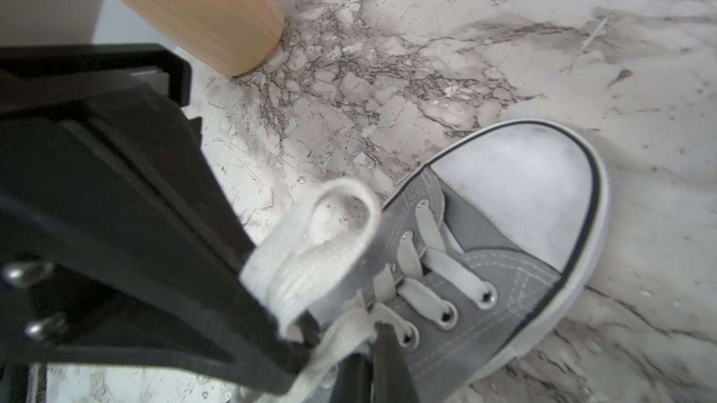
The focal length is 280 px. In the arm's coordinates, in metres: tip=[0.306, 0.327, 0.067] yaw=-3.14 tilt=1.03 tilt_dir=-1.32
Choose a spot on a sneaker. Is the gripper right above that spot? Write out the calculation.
Sneaker: pixel (502, 241)
Spot straight below the gripper: (366, 344)
Gap right in the picture ≈ 0.050 m
Gap up in the picture ≈ 0.034 m
Picture right, in the arm's axes = (cos(yaw), sin(yaw)) = (cos(-3.14), sin(-3.14)) = (-1.000, -0.002)
Picture up, in the arm's axes = (-sin(yaw), cos(yaw)) = (0.002, -1.000)
Move = gap right * picture right + gap up * picture up = 0.050 * (-1.000, -0.002) + 0.034 * (0.002, -1.000) = (-0.050, -0.034) m
Goal = tip + move = (0.306, 0.327) + (-0.050, -0.034) = (0.256, 0.293) m
Length of the move = sqrt((-0.050)^2 + (-0.034)^2) = 0.060 m
Lined up (within 0.02 m)? 0.060 >= 0.02, so no
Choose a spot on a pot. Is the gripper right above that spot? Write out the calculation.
Pot: pixel (206, 5)
Spot straight below the gripper: (366, 344)
Gap right in the picture ≈ -0.151 m
Gap up in the picture ≈ 0.255 m
Picture right, in the arm's axes = (cos(yaw), sin(yaw)) = (cos(-3.14), sin(-3.14)) = (-1.000, -0.002)
Picture up, in the arm's axes = (-sin(yaw), cos(yaw)) = (0.002, -1.000)
Move = gap right * picture right + gap up * picture up = -0.151 * (-1.000, -0.002) + 0.255 * (0.002, -1.000) = (0.152, -0.255) m
Goal = tip + move = (0.306, 0.327) + (0.152, -0.255) = (0.458, 0.072) m
Length of the move = sqrt(0.152^2 + (-0.255)^2) = 0.297 m
Lined up (within 0.02 m)? 0.297 >= 0.02, so no
